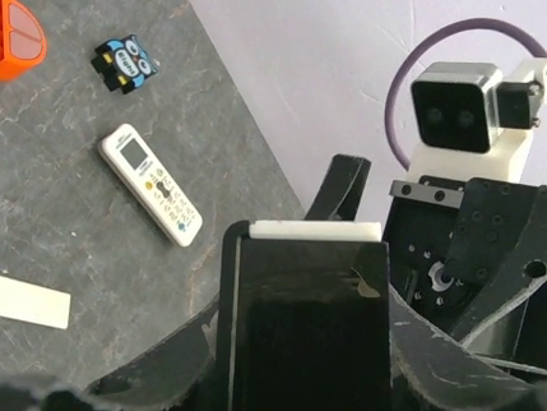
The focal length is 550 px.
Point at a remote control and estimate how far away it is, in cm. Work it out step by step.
Position in the image: (137, 166)
Edge pixels: (112, 134), (194, 237)
Size in pixels = sqrt((194 - 112)^2 + (237 - 134)^2) = 132 px
Actual size: about 12.9 cm
Distance = focal length * actual size / size in pixels = 550 * 12.9 / 132 = 53.8 cm
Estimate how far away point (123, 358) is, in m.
0.468
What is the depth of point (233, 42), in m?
0.810
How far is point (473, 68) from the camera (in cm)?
27.9
